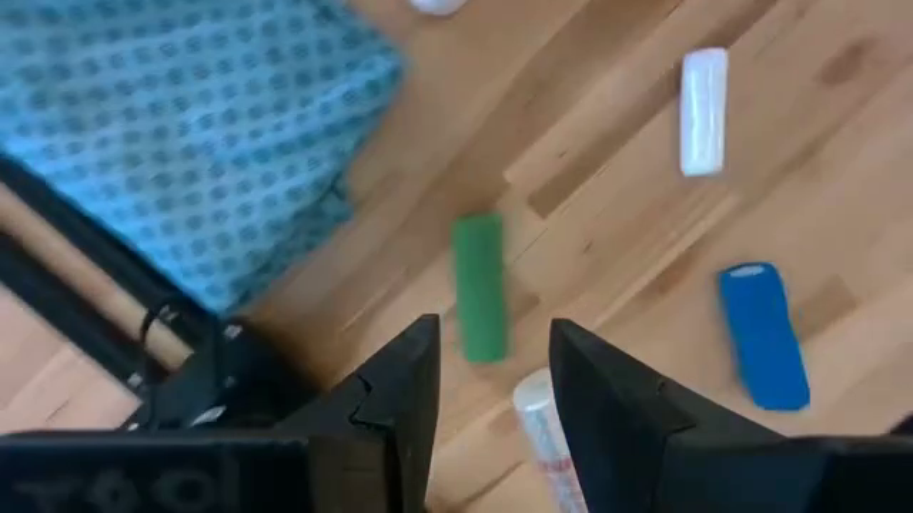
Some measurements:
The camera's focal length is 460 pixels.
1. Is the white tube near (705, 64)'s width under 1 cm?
no
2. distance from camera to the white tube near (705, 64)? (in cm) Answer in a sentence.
Looking through the camera, the white tube near (705, 64) is about 29.7 cm away.
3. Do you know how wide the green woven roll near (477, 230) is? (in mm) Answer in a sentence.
The real width of the green woven roll near (477, 230) is roughly 32 mm.
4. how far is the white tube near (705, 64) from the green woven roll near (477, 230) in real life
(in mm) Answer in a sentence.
As the crow flies, the green woven roll near (477, 230) to the white tube near (705, 64) is 183 mm.
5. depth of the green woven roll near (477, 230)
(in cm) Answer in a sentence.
The green woven roll near (477, 230) has a depth from the camera of 30.9 cm.
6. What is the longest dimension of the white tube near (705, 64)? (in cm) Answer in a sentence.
From one end to the other, the white tube near (705, 64) is roughly 8.0 cm.
